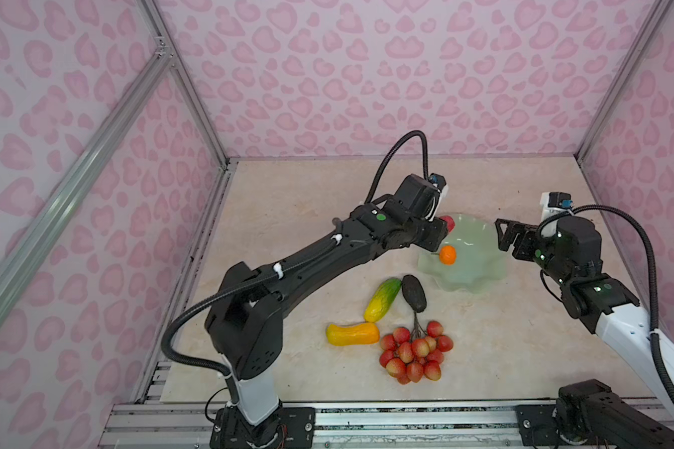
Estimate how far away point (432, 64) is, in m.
1.031
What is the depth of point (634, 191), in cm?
103.3
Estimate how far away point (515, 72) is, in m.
1.040
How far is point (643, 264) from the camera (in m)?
1.006
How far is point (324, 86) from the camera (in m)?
1.071
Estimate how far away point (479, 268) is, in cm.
97.0
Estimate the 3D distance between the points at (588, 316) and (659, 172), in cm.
58.4
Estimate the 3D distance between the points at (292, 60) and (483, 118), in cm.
59.2
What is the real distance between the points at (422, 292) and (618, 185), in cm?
68.1
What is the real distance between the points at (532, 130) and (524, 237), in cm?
60.2
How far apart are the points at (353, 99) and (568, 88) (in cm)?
62.0
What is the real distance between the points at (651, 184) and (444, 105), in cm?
57.9
